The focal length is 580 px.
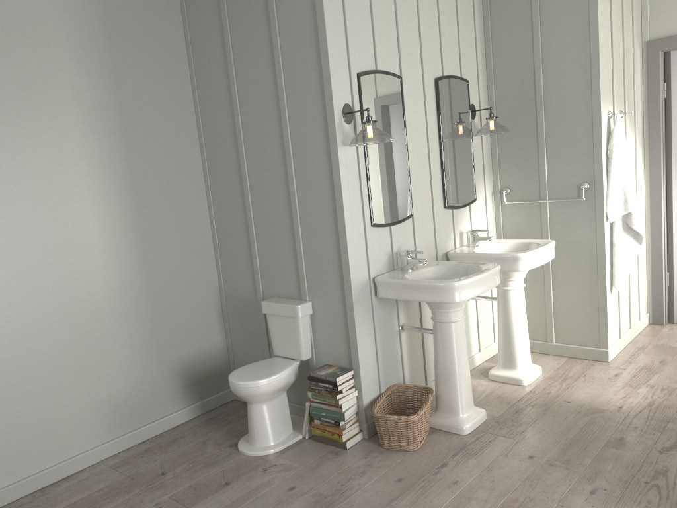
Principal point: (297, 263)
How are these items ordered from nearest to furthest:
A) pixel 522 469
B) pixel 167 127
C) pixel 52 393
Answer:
pixel 522 469
pixel 52 393
pixel 167 127

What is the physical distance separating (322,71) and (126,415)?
230 cm

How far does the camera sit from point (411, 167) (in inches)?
140

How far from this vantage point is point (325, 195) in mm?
3200

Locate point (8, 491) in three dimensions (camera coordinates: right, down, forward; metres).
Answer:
(-1.51, 1.19, 3.04)

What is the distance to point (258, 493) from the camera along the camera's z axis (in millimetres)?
2878

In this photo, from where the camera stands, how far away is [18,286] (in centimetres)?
306

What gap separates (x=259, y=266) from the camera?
12.1 ft

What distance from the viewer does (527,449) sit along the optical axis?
301 centimetres

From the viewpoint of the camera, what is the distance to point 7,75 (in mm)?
2997

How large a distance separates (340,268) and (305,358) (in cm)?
60

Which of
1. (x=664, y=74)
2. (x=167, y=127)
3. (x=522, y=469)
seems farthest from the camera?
(x=664, y=74)

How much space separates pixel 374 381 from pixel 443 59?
2107 mm

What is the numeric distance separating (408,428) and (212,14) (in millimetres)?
2665

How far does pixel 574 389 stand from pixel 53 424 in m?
3.11

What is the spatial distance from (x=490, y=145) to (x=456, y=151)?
0.54 m

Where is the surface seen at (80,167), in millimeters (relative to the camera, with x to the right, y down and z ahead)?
(-1219, -541, 3289)

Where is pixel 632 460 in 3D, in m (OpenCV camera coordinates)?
(1.60, 0.94, 2.79)

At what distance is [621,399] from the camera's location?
345 centimetres

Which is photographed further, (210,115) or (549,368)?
(549,368)

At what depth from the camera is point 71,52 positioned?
3230 millimetres

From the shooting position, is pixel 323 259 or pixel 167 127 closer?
pixel 323 259

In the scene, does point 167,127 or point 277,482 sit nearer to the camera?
point 277,482
